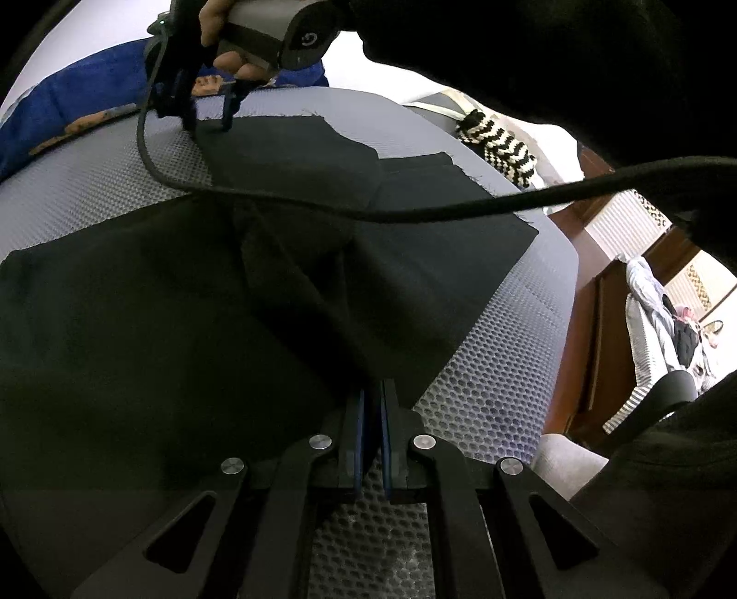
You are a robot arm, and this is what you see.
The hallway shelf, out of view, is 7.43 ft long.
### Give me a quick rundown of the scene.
A black piece of clothing or cloth is spread on a grey textured surface, with gripper jaws at the bottom of the view. A hand at the top holds another dark gripper device, and a black cable runs across the frame. There's blue fabric at the back left and a pile of clothes or cloth off to the right.

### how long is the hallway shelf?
The hallway shelf is 7.43 ft long.

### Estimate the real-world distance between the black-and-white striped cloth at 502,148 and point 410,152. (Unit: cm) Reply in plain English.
Around 49.2cm, point to point.

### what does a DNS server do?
It translates domain names into IP addresses so computers can find each other on a network.

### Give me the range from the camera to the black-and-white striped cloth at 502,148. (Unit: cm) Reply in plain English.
Roughly 63.9cm.

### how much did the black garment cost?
Can't tell from the photo.

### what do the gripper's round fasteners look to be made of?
Metal, by the look of it.

